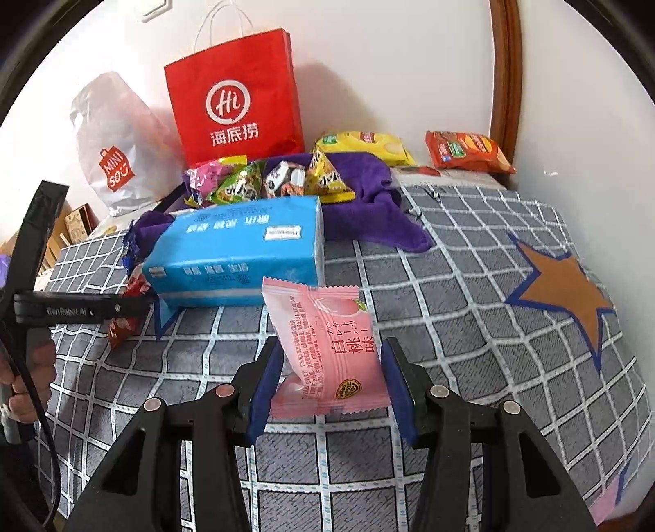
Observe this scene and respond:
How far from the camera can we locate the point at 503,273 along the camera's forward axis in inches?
8.20

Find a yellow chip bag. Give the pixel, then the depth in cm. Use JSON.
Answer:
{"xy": [364, 145], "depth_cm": 40.6}

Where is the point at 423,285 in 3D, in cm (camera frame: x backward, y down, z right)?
(-20.8, 0.6, 7.9)

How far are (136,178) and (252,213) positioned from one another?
15.22 inches

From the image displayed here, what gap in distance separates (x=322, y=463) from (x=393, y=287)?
14.8cm

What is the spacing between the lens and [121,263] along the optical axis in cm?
26.9

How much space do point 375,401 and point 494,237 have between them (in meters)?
0.25

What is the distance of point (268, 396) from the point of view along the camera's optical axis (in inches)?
3.38

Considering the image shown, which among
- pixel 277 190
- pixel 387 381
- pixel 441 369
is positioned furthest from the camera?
pixel 277 190

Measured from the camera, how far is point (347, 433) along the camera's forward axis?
0.12 meters

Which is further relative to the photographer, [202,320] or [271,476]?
[202,320]

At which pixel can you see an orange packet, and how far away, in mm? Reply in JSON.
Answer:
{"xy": [467, 151], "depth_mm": 409}

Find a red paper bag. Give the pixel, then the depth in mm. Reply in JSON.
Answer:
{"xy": [237, 102], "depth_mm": 329}

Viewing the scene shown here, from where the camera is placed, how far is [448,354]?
16.0 cm

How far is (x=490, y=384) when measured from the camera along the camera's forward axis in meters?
0.13

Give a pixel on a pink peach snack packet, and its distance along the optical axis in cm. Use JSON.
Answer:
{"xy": [323, 327], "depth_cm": 10.7}

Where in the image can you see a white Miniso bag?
(114, 155)

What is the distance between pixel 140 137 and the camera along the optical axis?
0.31m

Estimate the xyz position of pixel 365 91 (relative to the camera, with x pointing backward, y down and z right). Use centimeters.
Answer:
(-42.7, -39.7, 7.0)

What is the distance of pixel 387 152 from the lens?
40.3 cm

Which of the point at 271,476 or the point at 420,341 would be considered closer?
the point at 271,476

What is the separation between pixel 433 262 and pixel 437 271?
0.042ft
